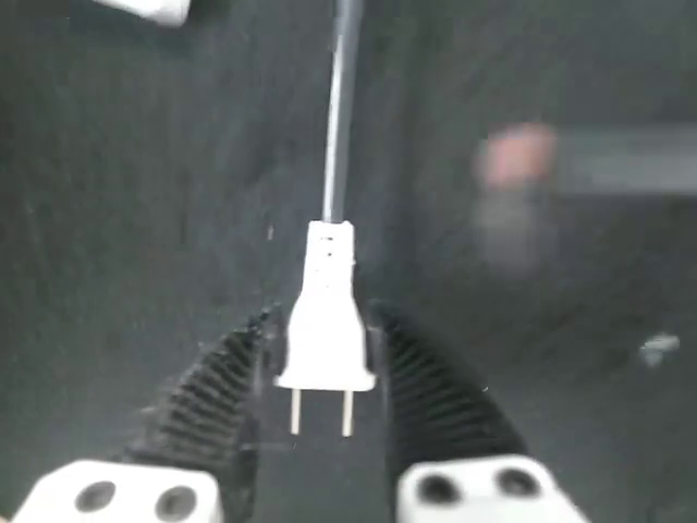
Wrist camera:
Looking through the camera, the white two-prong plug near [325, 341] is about 118 mm away.
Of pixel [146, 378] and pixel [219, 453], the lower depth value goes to pixel [219, 453].
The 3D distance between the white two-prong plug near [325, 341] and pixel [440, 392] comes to 32 mm.
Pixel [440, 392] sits 96 mm from the camera.
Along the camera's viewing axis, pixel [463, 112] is 134 mm out.
